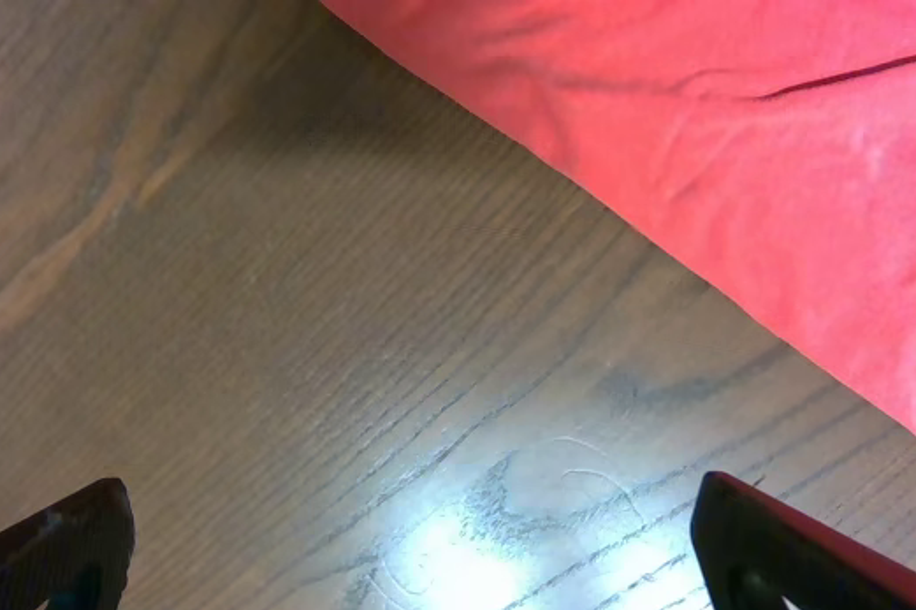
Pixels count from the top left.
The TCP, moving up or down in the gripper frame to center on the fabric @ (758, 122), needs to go 49 mm up.
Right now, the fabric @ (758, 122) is 205 mm from the gripper tips.
